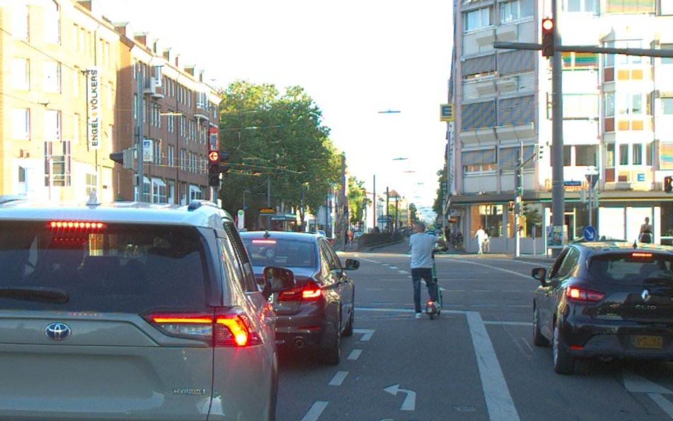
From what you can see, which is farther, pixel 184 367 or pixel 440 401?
pixel 440 401

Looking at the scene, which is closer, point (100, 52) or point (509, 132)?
point (509, 132)

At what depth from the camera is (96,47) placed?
76660 millimetres

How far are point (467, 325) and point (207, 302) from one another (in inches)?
510

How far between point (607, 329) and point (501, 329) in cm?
522

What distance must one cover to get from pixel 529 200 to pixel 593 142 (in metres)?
5.23

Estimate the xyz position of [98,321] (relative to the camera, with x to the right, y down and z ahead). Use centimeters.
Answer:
(-99, 44, 415)

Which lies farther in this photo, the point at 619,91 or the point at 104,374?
the point at 619,91

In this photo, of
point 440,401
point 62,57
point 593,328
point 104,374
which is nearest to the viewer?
point 104,374

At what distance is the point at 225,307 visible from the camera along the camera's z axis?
4388 millimetres

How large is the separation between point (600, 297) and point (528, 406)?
2.29 meters

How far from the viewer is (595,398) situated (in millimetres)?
9998

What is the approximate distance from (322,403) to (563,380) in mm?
3152

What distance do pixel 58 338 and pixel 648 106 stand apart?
6563 cm

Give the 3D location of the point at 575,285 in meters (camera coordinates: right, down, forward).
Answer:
(2.62, 0.79, 11.43)

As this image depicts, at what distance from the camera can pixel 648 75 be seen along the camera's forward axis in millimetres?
66011

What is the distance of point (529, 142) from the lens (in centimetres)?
6639

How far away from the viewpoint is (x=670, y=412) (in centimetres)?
928

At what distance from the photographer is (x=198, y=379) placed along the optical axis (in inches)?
164

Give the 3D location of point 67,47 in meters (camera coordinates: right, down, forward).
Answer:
(-19.07, -11.06, 71.25)

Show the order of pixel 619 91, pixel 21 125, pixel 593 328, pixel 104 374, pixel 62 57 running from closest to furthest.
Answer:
pixel 104 374
pixel 593 328
pixel 619 91
pixel 62 57
pixel 21 125

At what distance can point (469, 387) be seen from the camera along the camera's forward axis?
10.4 meters

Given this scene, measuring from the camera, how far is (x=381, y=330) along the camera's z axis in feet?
51.4
